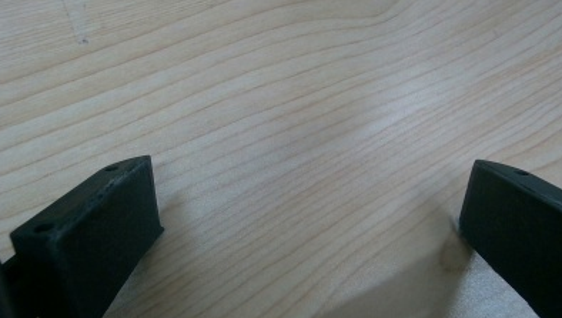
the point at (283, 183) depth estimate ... 10 centimeters
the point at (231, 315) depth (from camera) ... 9 centimeters
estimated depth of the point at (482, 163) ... 8 centimeters
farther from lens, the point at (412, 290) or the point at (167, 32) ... The point at (167, 32)
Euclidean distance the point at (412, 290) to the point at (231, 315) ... 5 centimeters
